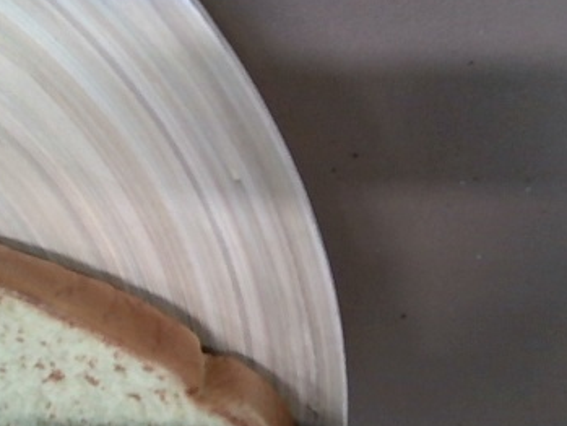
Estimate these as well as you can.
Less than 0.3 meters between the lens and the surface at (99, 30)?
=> yes
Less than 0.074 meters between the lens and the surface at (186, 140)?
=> no
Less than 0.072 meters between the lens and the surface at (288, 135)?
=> no
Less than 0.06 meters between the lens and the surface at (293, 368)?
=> no
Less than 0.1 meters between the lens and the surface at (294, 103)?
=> no
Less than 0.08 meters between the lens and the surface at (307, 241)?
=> no
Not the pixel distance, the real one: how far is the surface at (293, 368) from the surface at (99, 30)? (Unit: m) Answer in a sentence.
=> The vector from the surface at (293, 368) to the surface at (99, 30) has a length of 0.087 meters.
